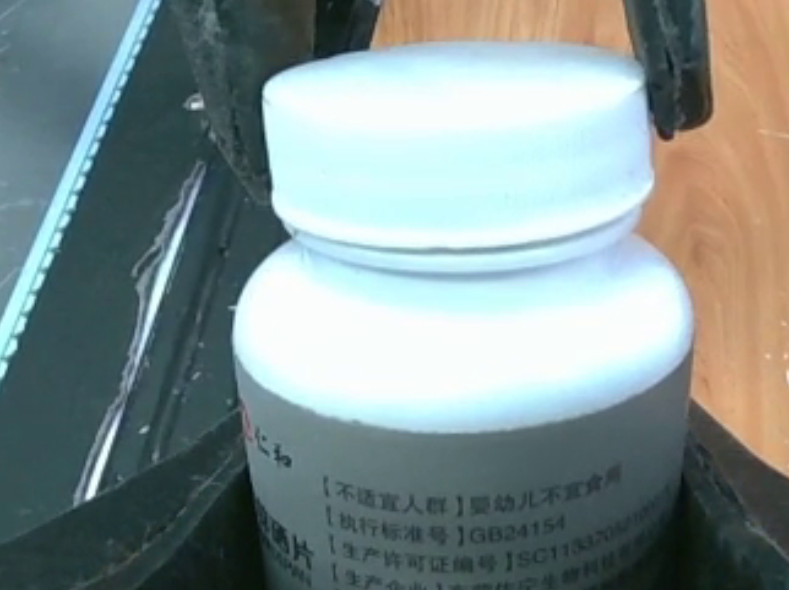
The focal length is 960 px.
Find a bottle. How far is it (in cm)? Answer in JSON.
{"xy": [464, 336], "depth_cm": 8.6}
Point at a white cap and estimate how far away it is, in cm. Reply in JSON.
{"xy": [437, 145], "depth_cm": 8.0}
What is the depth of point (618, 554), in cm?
9.6
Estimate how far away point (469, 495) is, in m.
0.087
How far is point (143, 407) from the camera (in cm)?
39.1
